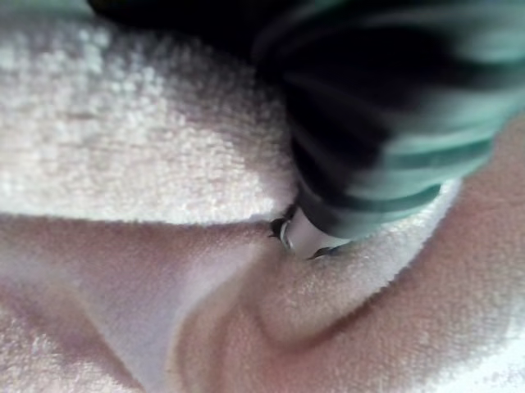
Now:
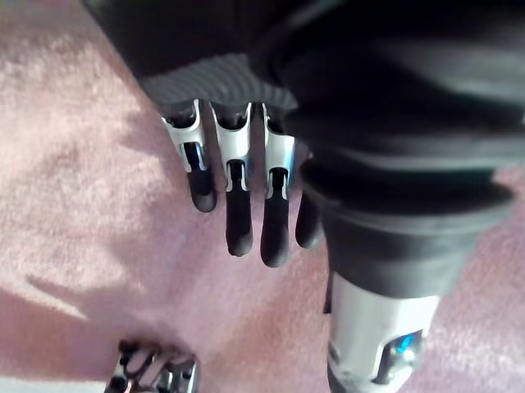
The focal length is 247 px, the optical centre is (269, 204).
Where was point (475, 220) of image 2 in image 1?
moved
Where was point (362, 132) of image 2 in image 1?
on the gripper
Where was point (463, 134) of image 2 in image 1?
moved
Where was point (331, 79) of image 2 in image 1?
on the gripper
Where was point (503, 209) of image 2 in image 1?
moved
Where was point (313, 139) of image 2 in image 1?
on the gripper
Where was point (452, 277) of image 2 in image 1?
moved
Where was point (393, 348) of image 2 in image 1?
moved
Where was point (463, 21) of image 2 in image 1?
on the gripper
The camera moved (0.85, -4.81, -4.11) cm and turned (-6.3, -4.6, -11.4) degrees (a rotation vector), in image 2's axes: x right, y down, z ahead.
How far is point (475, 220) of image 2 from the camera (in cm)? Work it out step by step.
In image 1: it moved, so can't triangulate
Depth by eye ≈ 6.4 cm
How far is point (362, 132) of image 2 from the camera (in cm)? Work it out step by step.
In image 1: it moves with the camera, so can't triangulate
Depth by eye ≈ 5.7 cm
